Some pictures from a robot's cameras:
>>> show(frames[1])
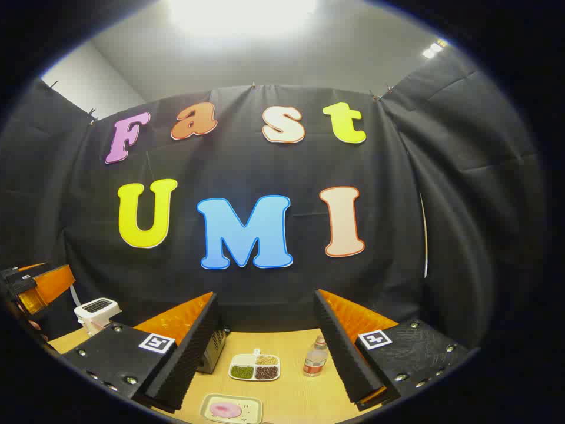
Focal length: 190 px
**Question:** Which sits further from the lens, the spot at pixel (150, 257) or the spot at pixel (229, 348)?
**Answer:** the spot at pixel (150, 257)

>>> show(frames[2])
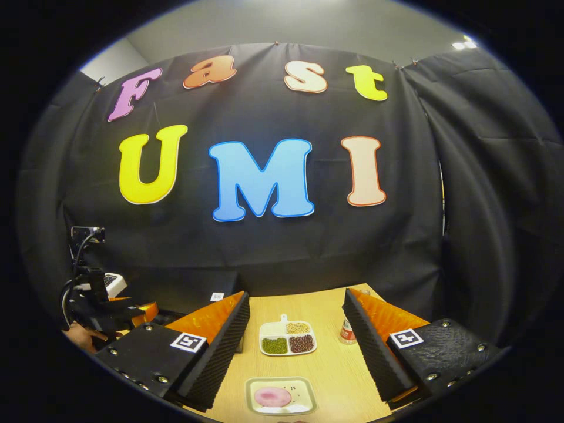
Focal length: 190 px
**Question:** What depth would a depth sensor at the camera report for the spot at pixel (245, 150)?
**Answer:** 580 mm

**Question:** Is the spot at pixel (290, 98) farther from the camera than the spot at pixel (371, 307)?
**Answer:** yes

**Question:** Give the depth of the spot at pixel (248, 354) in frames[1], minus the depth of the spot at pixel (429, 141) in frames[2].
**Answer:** -155 mm

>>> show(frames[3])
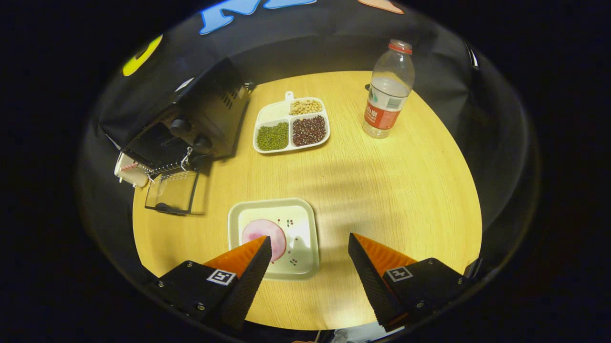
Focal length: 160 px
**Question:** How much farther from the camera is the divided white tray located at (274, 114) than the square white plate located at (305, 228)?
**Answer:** 93 mm

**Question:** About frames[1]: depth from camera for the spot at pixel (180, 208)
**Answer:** 645 mm

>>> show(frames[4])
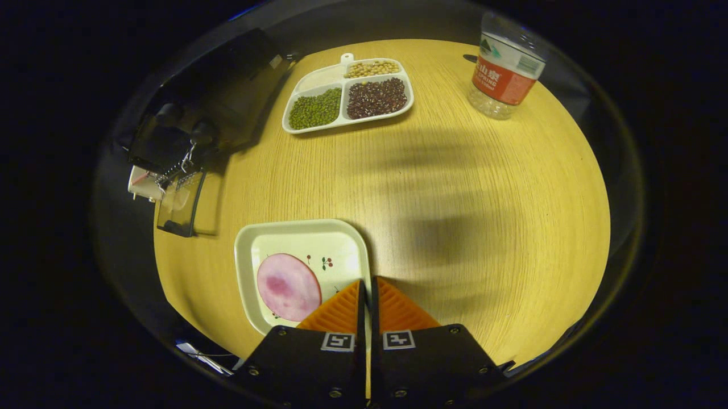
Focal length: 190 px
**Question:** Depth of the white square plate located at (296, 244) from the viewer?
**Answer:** 159 mm

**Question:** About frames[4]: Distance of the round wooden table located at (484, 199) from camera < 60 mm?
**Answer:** no

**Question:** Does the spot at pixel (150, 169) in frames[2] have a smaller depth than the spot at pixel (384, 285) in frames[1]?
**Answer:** yes

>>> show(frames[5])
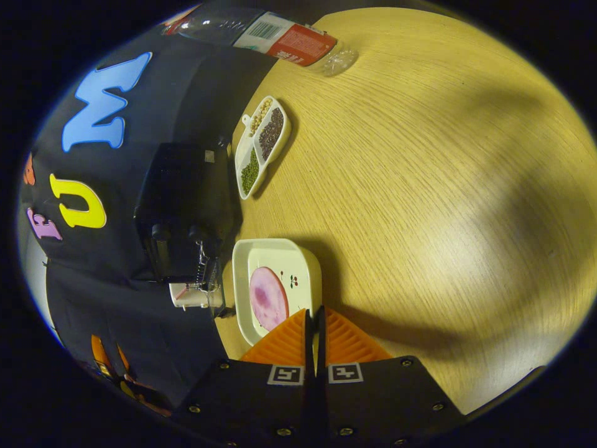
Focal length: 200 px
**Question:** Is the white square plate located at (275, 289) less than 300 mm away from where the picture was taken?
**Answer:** yes

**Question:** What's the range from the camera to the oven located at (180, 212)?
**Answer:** 284 mm

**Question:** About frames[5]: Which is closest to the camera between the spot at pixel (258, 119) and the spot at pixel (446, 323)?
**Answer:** the spot at pixel (446, 323)

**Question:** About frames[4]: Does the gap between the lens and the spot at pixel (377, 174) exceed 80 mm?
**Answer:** yes

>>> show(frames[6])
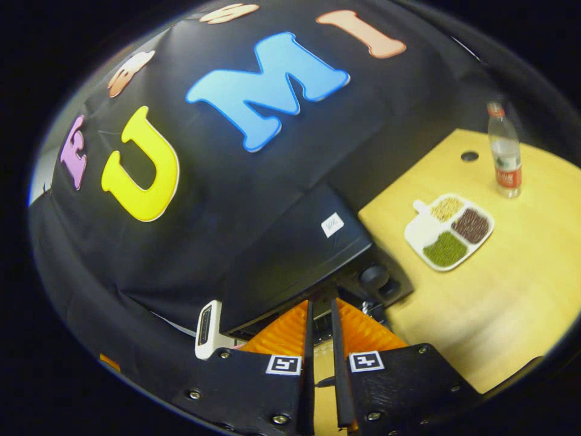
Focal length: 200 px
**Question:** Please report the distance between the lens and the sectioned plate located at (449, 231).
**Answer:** 280 mm

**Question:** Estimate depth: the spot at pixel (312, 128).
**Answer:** 413 mm

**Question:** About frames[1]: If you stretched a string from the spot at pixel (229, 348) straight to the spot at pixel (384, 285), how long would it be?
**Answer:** 697 mm

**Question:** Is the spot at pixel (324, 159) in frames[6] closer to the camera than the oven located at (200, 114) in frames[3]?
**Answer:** no

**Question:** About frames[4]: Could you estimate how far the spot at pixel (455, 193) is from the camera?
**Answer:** 140 mm

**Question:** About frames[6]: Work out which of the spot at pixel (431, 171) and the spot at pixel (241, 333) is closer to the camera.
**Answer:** the spot at pixel (241, 333)

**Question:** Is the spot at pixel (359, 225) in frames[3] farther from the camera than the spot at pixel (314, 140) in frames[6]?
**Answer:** no

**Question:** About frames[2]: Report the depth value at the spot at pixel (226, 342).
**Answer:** 79 mm

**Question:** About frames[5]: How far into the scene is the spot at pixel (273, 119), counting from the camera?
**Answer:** 232 mm

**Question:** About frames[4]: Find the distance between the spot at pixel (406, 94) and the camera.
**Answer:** 156 mm

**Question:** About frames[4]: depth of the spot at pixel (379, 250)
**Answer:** 145 mm

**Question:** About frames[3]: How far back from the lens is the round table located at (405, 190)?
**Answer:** 218 mm

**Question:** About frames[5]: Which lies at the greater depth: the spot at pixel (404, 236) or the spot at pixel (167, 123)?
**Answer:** the spot at pixel (167, 123)

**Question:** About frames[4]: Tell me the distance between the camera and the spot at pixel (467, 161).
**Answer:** 143 mm

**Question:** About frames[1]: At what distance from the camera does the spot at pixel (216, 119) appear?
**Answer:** 709 mm

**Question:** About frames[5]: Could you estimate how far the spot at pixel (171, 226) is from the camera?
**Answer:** 278 mm

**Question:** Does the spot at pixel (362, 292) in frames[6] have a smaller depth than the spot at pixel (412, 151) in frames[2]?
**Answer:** yes

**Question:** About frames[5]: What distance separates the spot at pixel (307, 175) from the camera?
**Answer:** 188 mm

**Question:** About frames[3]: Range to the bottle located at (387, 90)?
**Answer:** 158 mm

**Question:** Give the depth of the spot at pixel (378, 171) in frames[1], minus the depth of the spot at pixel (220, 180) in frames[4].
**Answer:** 524 mm

